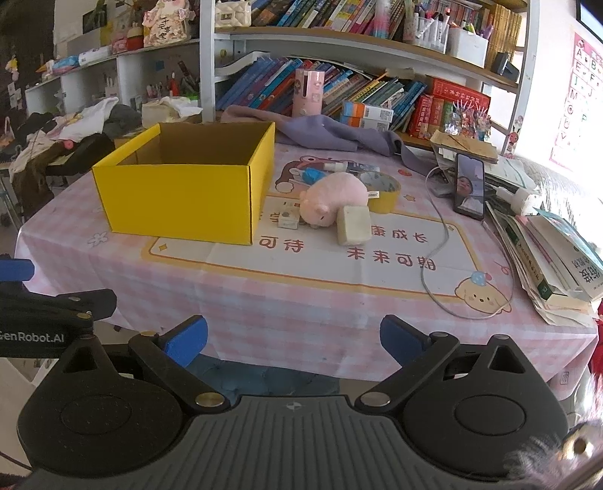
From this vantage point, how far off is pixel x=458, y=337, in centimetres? About 29.4 cm
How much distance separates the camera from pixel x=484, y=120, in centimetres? About 65.6 cm
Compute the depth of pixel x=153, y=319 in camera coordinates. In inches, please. About 16.1 in
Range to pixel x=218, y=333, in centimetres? About 38.5 cm
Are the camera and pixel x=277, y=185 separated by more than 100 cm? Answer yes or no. No
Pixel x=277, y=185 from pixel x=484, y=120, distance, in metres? About 0.702 m
